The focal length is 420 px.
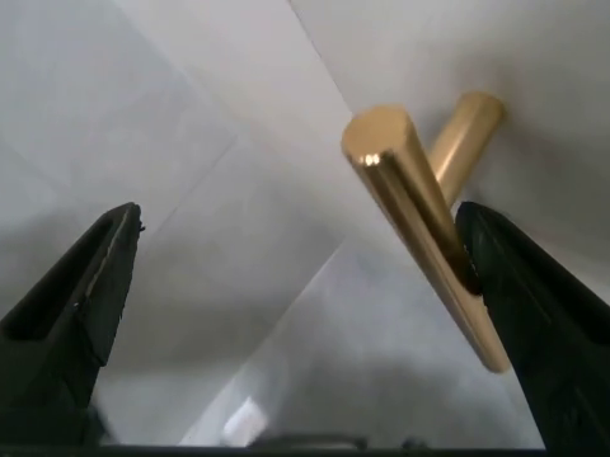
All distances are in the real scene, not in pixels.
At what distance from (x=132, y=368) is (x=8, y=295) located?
259 millimetres

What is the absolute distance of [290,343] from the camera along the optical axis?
843mm

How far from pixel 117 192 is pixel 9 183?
12.5 cm

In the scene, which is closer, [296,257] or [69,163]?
[69,163]

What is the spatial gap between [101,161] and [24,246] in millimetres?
144

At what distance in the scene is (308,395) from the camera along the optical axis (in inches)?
30.67

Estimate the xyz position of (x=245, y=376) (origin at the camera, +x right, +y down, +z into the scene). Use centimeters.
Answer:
(-12.3, 30.8, 85.5)

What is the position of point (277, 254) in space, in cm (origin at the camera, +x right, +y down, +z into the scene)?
(-5.1, 4.8, 77.0)

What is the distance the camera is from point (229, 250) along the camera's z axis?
2.316 feet

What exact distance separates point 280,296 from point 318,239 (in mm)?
136

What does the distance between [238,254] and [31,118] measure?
1.238ft

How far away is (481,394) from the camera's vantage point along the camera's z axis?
2.139 ft

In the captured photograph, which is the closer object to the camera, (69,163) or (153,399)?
(69,163)

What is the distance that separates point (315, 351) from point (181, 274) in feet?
1.020

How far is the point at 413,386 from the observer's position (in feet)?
2.295

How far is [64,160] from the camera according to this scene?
1.595ft

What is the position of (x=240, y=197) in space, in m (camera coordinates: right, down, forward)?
(-0.105, -0.050, 0.672)

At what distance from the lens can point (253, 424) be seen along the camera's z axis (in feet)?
2.656

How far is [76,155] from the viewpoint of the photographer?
0.492 meters

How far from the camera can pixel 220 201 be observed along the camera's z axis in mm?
653
